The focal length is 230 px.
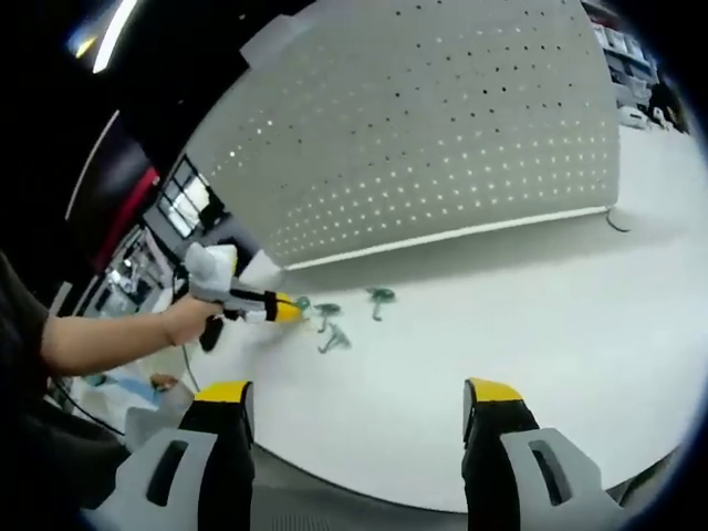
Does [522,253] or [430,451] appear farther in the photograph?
[522,253]

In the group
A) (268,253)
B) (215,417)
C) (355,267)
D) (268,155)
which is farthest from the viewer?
(268,253)

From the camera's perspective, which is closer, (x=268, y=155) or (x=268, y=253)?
(x=268, y=155)

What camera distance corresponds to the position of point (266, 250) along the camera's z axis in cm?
50.8

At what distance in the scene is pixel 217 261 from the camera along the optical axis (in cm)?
27.3

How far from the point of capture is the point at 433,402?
200 mm

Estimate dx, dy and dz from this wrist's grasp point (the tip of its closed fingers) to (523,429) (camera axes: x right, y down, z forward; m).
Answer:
(0.046, -0.001, -0.075)

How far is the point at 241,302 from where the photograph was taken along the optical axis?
0.31 m

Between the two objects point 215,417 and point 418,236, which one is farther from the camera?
point 418,236

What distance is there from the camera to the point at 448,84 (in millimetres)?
189

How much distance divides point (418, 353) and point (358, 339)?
3.44 inches

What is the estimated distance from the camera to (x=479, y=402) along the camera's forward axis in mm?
78

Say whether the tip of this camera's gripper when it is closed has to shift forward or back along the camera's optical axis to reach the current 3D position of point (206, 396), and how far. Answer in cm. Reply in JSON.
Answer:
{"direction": "back", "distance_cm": 5.3}

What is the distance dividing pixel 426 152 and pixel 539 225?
20.5cm

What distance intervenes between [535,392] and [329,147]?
1.251 feet

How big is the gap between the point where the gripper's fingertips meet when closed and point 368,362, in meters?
0.15

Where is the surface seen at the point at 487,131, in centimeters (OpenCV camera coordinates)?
(15.9, -17.6, 21.7)

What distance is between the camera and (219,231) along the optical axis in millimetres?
2407

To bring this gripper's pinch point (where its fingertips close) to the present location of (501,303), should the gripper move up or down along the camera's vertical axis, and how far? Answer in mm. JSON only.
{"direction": "up", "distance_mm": 21}

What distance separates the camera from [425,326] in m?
0.27

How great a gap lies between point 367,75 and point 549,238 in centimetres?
32.3

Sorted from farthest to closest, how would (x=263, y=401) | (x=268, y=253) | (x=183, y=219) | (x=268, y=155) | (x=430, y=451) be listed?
1. (x=183, y=219)
2. (x=268, y=253)
3. (x=268, y=155)
4. (x=263, y=401)
5. (x=430, y=451)

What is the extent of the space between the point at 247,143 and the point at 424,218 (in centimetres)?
31.2

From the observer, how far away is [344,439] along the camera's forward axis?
0.21 m

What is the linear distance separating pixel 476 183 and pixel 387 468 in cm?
35.6

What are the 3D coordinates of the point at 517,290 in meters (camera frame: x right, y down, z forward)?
(0.190, 0.020, 0.234)

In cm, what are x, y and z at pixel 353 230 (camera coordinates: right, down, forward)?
(-0.8, -7.4, 40.0)
